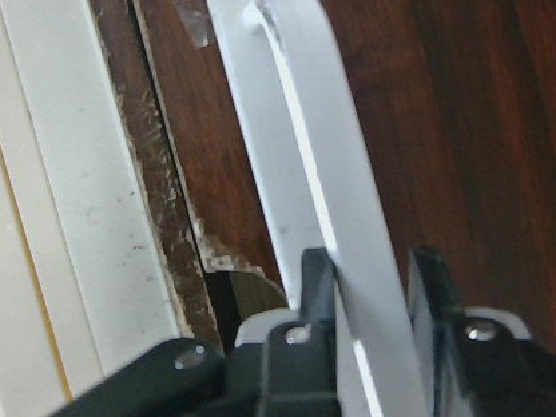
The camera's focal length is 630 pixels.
sideways move to the white handle @ x=316, y=150: 0.014m left
the white handle @ x=316, y=150 camera depth: 0.147m
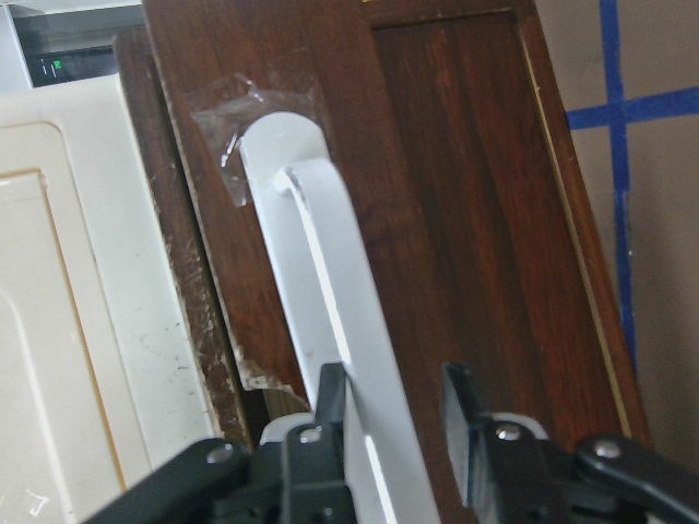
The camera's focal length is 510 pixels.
sideways move to the handle @ x=322, y=285: 0.021m left
the handle @ x=322, y=285 camera depth: 0.145m
